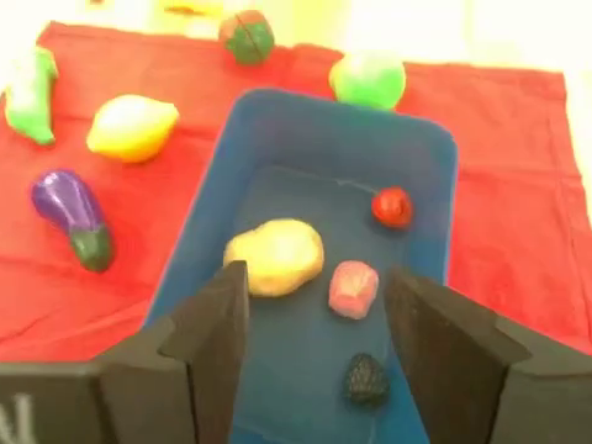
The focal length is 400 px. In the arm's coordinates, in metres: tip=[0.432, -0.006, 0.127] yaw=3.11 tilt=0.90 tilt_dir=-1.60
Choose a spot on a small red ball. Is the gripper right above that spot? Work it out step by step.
Small red ball: at (392, 206)
Where the gripper would land: (288, 376)
Offset right in the image ~ 0.066 m
Offset up in the image ~ 0.097 m
Image right, in the arm's axes = (cos(yaw), sin(yaw)) = (cos(3.11), sin(3.11)) = (-1.000, 0.032)
Image up, in the arm's axes = (-sin(yaw), cos(yaw)) = (-0.032, -1.000)
Move = offset right * image right + offset up * image up = 0.066 * (-1.000, 0.032) + 0.097 * (-0.032, -1.000) = (-0.069, -0.095) m
Goal = tip + move = (0.432, -0.006) + (-0.069, -0.095) = (0.363, -0.101) m
Distance to move = sqrt((-0.069)**2 + (-0.095)**2) = 0.117 m
Lined up (within 0.02 m)? 0.117 >= 0.02, so no
